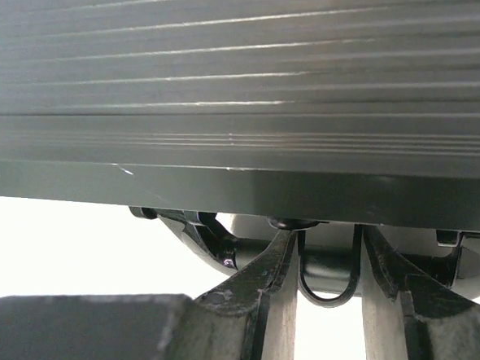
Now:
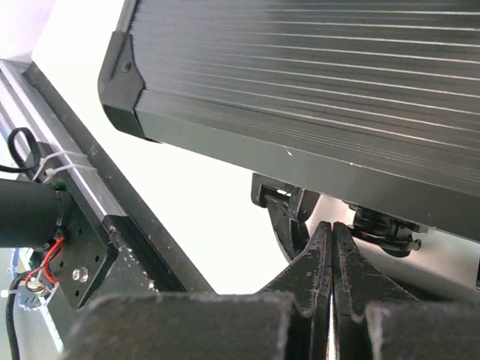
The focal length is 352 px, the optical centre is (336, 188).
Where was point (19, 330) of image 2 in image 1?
out of view
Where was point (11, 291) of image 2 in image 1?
out of view
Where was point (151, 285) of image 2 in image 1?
out of view
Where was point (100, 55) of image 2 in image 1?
out of view
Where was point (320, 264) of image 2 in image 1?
on the gripper
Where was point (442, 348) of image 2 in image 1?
on the gripper
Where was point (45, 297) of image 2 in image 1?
out of view
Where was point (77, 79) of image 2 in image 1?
out of view
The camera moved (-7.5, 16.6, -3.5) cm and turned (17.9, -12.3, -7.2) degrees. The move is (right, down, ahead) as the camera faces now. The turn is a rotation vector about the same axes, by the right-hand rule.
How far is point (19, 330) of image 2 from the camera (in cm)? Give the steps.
Same point in image 1: out of view, so can't triangulate
Estimated depth ≈ 36.4 cm
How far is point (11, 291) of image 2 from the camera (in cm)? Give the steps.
Same point in image 1: out of view, so can't triangulate
Estimated depth ≈ 37.1 cm
